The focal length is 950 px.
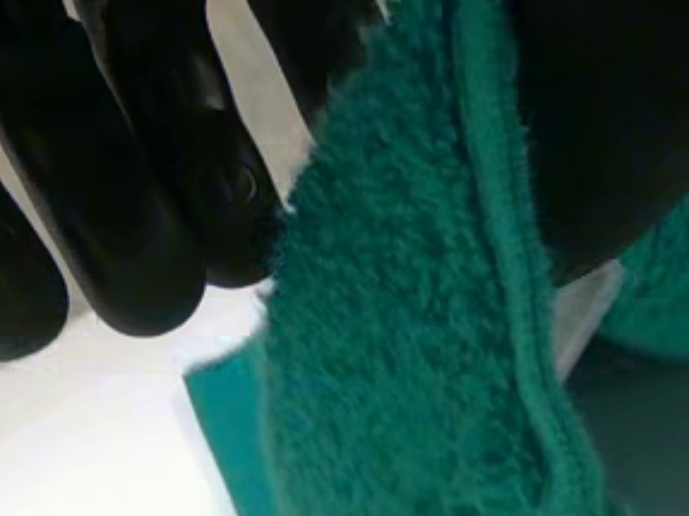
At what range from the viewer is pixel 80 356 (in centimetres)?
61.2

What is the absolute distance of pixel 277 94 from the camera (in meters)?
0.708

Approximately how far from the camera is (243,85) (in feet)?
2.293

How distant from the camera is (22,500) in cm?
45.6
